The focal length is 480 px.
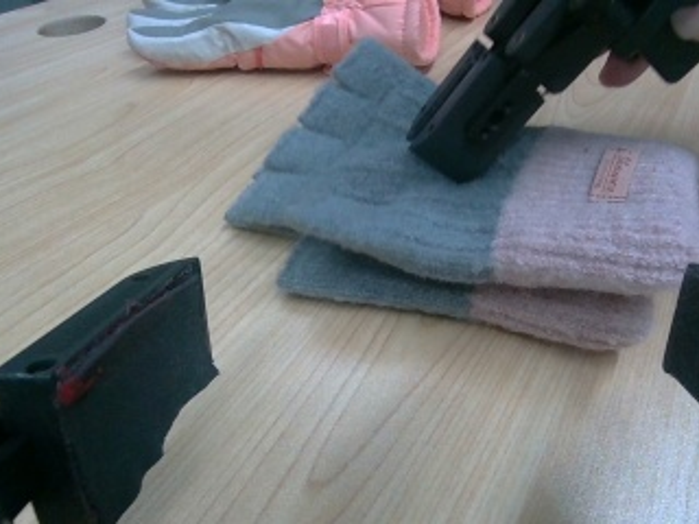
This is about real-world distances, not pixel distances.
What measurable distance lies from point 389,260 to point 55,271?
12.9cm

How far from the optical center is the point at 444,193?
154 mm

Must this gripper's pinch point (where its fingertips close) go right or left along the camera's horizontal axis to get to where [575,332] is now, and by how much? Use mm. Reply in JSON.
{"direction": "right", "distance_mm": 48}

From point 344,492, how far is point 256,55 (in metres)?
0.255

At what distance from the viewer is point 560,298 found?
138mm

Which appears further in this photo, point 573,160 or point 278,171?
point 278,171

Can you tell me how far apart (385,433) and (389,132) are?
110mm

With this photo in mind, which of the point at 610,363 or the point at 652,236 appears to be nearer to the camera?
the point at 652,236

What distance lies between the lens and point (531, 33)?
0.419 feet

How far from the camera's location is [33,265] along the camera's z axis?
19.2 centimetres

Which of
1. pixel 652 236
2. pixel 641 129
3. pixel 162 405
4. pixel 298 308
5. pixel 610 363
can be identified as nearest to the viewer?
pixel 162 405

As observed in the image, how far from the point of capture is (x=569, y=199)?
0.448 ft

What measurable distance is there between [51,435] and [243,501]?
0.078 meters

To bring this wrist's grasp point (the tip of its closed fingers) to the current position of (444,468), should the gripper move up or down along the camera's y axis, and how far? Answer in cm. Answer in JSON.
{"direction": "down", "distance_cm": 4.6}

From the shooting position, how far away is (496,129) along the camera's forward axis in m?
0.144

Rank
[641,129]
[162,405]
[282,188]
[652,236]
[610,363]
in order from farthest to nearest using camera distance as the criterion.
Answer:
[641,129]
[282,188]
[610,363]
[652,236]
[162,405]

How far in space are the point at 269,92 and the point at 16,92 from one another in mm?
161

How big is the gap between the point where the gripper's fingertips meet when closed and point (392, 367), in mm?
40

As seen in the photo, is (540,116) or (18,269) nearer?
(18,269)

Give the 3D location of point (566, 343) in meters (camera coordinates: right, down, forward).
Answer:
(0.068, 0.026, 0.143)

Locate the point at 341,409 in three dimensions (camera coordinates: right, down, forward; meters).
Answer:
(-0.002, 0.042, 0.135)

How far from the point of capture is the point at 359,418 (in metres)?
0.133

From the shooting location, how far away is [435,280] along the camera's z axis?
0.154 metres

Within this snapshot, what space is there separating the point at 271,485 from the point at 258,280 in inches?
2.93

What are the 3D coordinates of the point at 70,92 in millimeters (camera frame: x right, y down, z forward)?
(-170, -104, 307)

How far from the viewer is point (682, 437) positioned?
0.118 metres

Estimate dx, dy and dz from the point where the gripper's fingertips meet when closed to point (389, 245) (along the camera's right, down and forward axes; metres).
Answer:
(-0.008, -0.013, 0.032)
